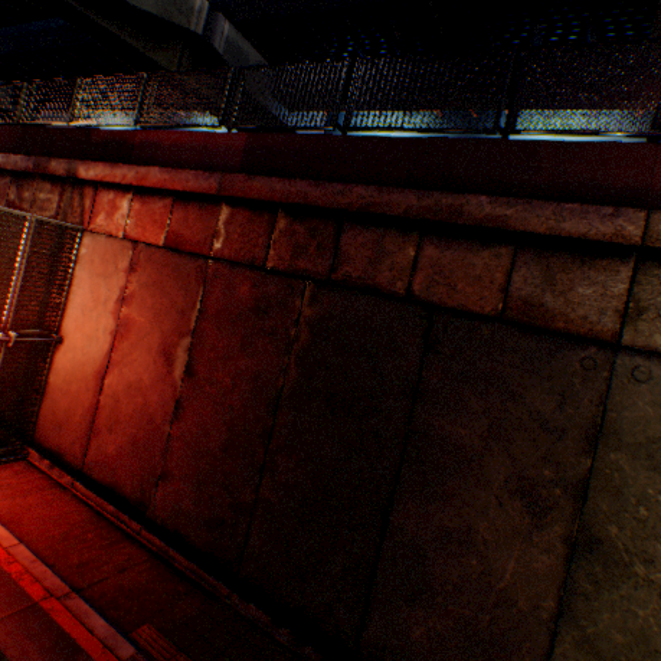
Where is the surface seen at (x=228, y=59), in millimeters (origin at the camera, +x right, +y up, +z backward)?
(-4555, 12095, -19252)

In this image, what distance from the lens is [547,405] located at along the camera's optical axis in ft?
17.6

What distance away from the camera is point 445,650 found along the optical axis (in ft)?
19.2

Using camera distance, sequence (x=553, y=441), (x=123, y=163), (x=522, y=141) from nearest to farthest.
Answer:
(x=553, y=441), (x=522, y=141), (x=123, y=163)

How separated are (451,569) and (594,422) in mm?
2405

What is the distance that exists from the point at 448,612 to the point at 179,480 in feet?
14.9

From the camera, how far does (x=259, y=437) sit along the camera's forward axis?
7208mm

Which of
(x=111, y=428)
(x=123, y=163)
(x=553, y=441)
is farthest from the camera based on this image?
(x=123, y=163)

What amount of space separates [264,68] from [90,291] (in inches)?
223

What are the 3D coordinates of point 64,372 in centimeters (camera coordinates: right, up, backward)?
(-558, -82, -964)

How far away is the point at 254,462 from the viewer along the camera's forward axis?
23.8 ft

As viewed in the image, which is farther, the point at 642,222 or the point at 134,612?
the point at 134,612

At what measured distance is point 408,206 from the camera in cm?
600

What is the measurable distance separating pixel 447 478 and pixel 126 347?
627 cm

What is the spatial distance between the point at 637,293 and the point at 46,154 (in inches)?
491

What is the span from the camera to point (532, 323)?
17.8 feet

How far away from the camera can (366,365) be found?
6.44 metres

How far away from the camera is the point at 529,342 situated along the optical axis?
547 centimetres

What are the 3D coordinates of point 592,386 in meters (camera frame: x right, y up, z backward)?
(2.84, -0.58, -5.16)

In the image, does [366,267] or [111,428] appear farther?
[111,428]

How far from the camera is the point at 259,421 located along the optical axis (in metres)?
7.21

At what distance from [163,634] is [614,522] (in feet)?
18.1
